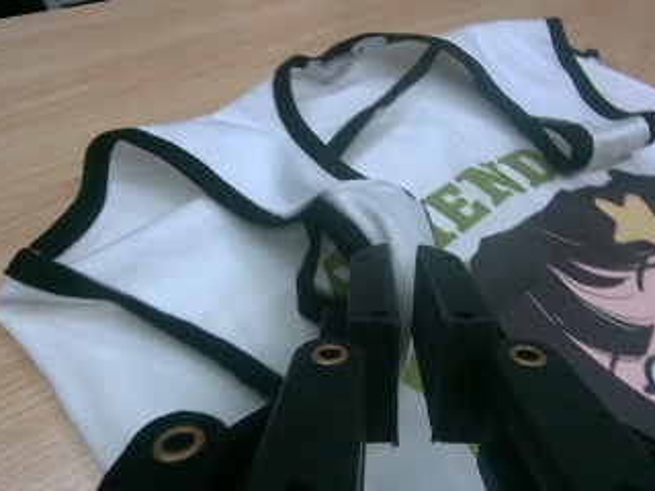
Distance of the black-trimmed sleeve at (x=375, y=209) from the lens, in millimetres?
122 mm
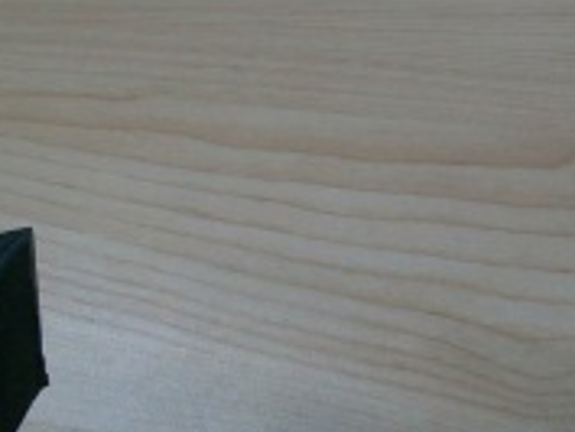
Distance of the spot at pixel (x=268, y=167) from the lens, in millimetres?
192 mm
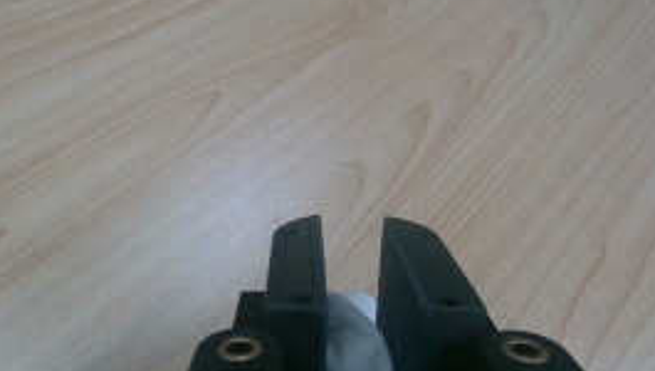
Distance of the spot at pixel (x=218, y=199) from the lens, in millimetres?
196 mm
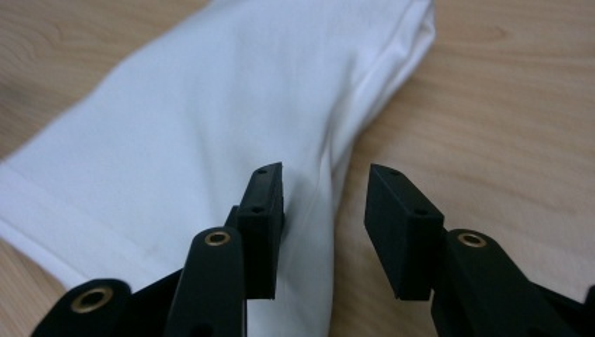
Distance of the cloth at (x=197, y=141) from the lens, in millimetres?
153 mm
